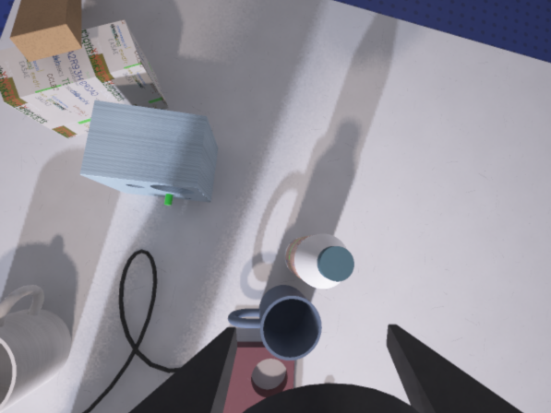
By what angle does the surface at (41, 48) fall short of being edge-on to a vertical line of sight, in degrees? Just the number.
30

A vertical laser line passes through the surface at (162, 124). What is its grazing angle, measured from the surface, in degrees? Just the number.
90

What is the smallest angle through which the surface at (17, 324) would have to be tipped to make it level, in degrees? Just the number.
90

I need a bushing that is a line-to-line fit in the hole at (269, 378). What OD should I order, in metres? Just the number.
0.05

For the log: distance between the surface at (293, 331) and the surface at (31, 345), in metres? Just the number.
0.28

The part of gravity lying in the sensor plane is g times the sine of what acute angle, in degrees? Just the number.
9

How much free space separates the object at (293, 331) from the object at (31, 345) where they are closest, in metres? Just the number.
0.19

